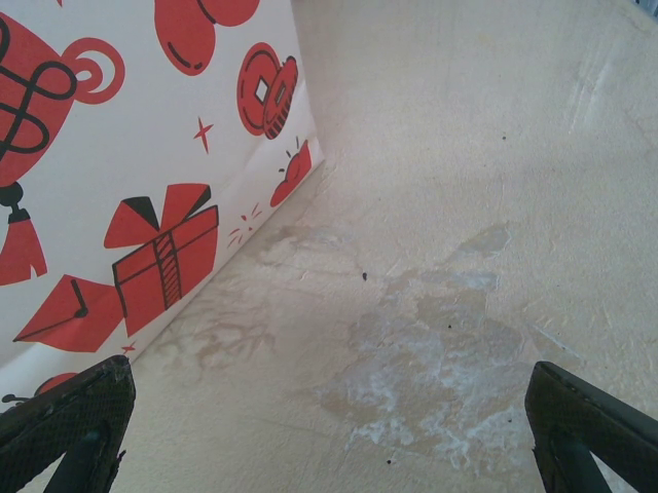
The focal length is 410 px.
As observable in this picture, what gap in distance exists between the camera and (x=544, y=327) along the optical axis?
0.159 meters

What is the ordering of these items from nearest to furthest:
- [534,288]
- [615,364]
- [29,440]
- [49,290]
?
1. [29,440]
2. [49,290]
3. [615,364]
4. [534,288]

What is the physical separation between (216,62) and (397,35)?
0.226m

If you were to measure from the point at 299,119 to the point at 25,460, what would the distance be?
6.78 inches

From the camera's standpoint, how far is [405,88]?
274 millimetres

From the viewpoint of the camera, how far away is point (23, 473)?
0.065 metres

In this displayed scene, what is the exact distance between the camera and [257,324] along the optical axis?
0.586ft

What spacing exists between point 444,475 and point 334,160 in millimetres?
167

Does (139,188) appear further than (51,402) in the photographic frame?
Yes

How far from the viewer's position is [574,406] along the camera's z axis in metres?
0.077

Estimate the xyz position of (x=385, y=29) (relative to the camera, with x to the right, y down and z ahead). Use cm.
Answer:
(4.8, -17.7, 33.1)

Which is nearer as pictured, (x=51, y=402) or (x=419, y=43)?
(x=51, y=402)

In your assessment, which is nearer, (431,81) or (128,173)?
(128,173)

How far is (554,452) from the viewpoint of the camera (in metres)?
0.081

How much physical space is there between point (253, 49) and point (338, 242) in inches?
3.68

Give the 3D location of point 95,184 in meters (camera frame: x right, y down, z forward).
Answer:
(-0.071, -0.018, 0.124)

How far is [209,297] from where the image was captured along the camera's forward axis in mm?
191

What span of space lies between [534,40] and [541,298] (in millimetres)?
217

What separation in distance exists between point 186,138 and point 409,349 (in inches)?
4.62

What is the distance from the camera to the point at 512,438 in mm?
137

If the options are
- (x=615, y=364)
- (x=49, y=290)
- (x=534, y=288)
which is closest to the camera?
(x=49, y=290)

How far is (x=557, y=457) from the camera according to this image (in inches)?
3.15

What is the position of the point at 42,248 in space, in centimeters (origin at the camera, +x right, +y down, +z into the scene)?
(-8.3, 0.1, 11.8)
